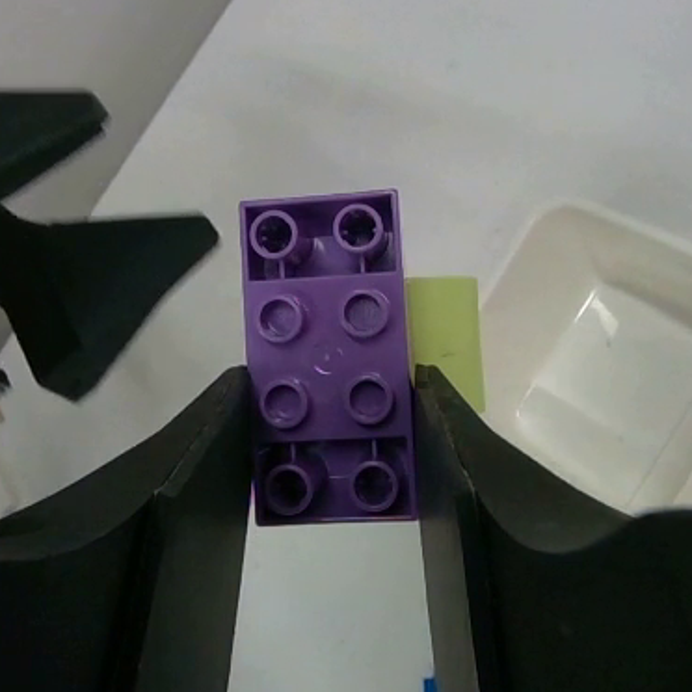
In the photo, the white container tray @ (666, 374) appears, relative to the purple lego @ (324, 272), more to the right.
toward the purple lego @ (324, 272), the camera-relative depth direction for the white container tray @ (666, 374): closer
